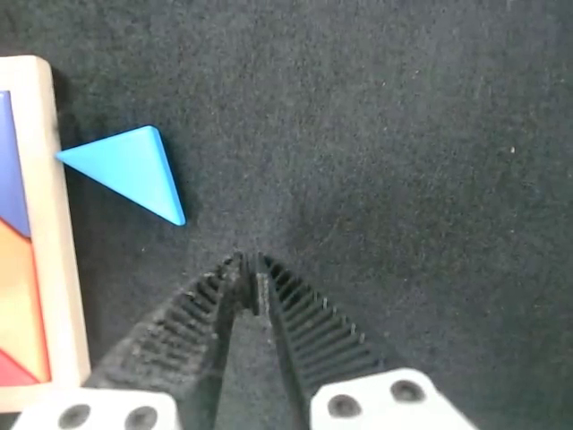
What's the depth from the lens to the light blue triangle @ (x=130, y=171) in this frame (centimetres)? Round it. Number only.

14

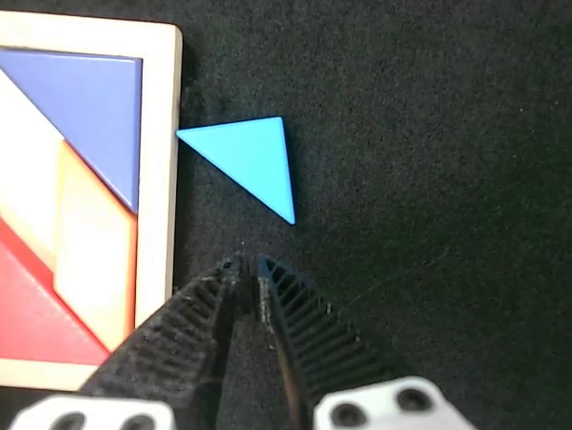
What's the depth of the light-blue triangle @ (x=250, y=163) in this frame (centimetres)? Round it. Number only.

13

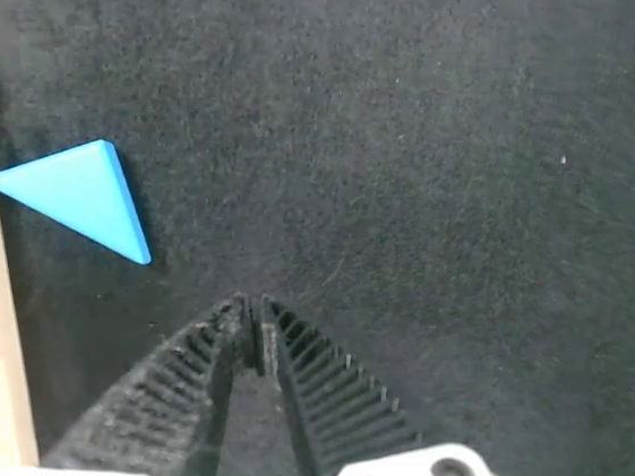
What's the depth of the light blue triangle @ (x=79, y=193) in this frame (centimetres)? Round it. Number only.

13

